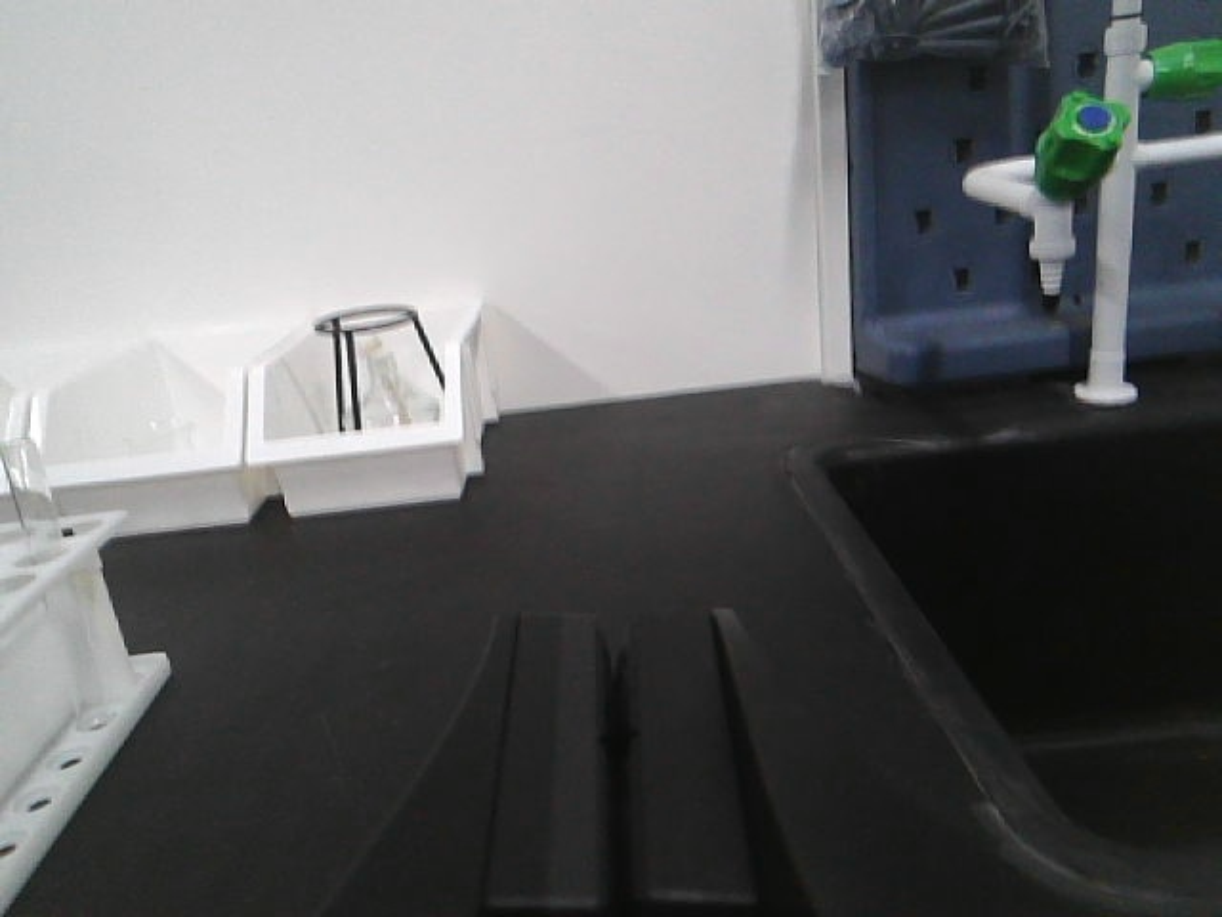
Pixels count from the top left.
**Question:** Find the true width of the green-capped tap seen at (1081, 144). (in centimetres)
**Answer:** 3.9cm

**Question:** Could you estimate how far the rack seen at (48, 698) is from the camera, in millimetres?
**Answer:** 429mm

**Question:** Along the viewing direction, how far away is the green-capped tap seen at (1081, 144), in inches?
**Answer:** 20.2in

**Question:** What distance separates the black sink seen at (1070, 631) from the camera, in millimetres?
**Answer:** 754mm

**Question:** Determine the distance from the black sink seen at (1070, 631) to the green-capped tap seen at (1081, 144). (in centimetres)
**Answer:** 41.1cm

